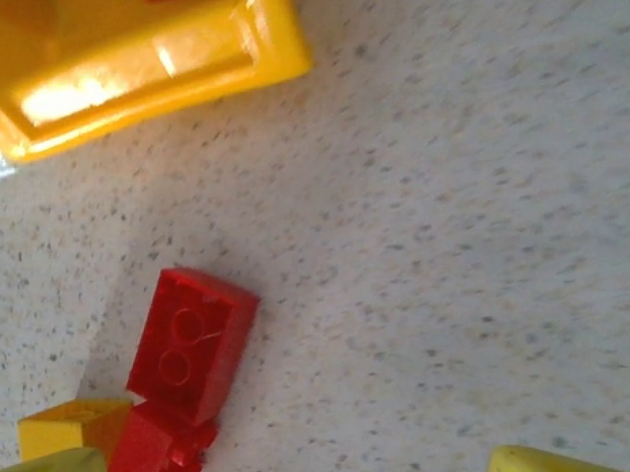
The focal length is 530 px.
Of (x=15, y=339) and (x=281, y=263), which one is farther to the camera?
(x=15, y=339)

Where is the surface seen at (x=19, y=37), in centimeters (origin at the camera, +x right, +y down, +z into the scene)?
(-11.1, -7.5, 19.9)

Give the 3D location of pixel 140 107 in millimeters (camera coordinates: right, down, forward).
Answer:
(-58, -42, 177)

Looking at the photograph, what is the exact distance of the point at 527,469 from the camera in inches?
3.06

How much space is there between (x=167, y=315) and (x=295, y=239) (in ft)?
0.17

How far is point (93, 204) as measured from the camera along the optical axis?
0.22 metres

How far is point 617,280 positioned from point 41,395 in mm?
233

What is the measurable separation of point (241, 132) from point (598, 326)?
137 millimetres

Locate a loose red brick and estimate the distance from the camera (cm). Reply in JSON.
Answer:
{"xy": [193, 343], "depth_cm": 18.2}

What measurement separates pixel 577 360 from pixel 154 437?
141 millimetres

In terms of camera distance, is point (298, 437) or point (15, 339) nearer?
point (298, 437)

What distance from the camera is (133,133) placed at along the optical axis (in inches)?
8.49

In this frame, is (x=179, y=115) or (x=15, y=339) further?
(x=15, y=339)

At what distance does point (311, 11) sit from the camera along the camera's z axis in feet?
0.64

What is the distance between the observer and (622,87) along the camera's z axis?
165mm

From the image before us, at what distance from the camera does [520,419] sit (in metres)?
0.17

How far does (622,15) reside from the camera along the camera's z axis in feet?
0.54

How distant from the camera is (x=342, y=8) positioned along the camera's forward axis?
191 millimetres
